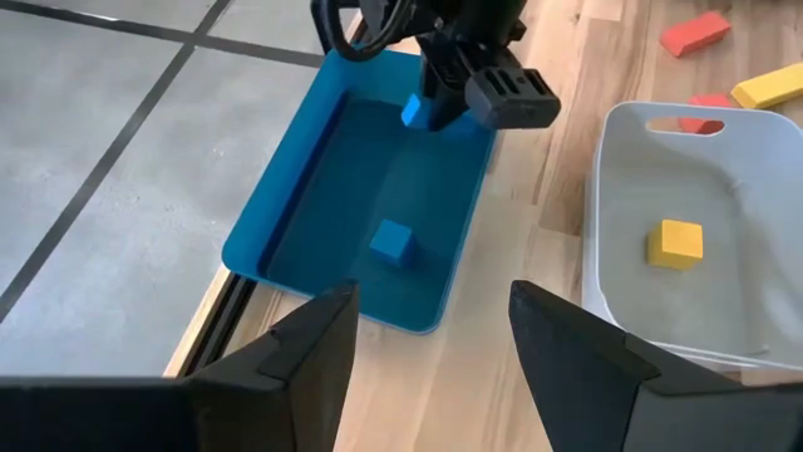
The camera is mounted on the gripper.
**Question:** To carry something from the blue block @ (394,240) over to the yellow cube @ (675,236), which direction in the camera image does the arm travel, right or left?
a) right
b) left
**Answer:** a

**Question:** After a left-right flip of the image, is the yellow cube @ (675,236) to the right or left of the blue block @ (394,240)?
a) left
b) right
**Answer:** a

